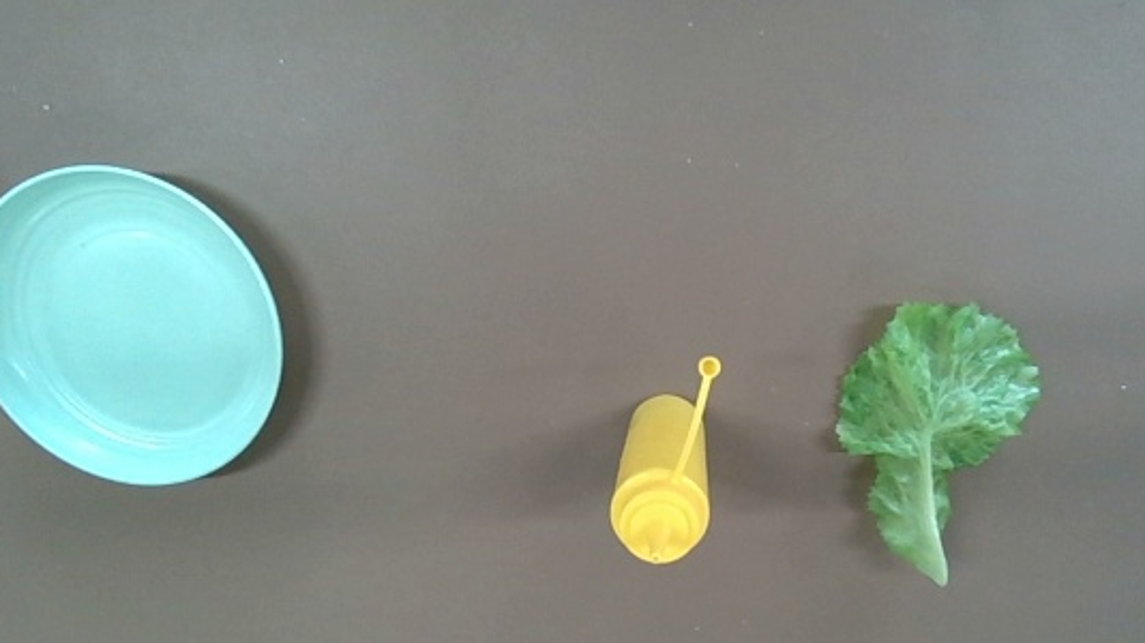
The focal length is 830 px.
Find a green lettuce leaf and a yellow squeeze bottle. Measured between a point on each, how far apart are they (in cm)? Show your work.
Green lettuce leaf: pixel (948, 386), depth ~ 50.2 cm
Yellow squeeze bottle: pixel (659, 511), depth ~ 38.8 cm
Difference in the image plane ~ 18.8 cm
Depth difference = 50.2 - 38.8 = 11.4 cm
Total distance = sqrt(difference in the image plane**2 + depth difference**2) = sqrt(18.8**2 + 11.4**2) = 22.0 cm
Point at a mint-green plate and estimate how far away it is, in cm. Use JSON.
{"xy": [119, 318], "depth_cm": 52.4}
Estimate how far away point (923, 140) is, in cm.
48.0
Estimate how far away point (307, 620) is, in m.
0.588
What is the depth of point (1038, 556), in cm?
55.1
